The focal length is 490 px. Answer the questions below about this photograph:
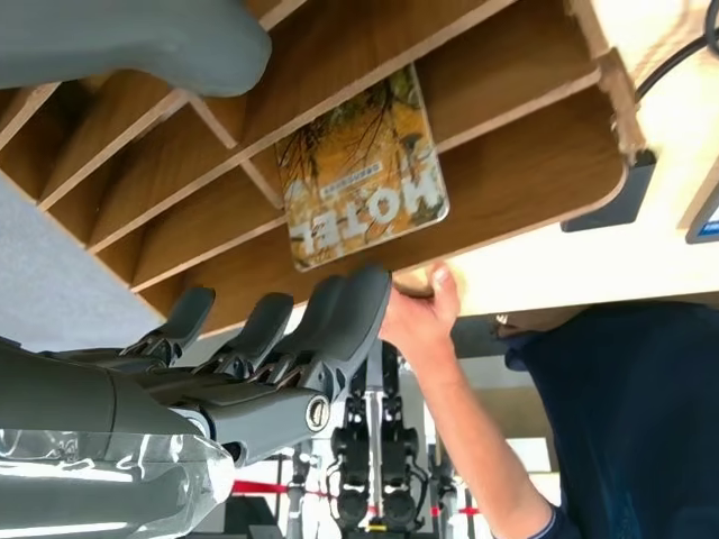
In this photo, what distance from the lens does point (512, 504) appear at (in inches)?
20.00

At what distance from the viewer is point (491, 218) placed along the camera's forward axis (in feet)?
0.477

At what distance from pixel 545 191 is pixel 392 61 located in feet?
0.183

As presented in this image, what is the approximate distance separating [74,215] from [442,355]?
348 millimetres

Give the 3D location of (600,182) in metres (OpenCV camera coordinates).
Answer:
(0.062, -0.023, 0.131)

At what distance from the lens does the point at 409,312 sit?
435 mm

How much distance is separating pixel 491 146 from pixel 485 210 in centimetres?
2.4

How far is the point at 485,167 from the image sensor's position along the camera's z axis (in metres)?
0.155

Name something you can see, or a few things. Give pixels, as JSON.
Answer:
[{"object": "card", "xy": [363, 168]}]

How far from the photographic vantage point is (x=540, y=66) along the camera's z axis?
0.413 ft

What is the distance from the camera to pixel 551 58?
125 mm

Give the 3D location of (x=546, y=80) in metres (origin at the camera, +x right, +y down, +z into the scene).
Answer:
(0.046, -0.046, 0.123)

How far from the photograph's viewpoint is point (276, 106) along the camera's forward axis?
145mm

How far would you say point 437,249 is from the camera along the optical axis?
0.151 metres
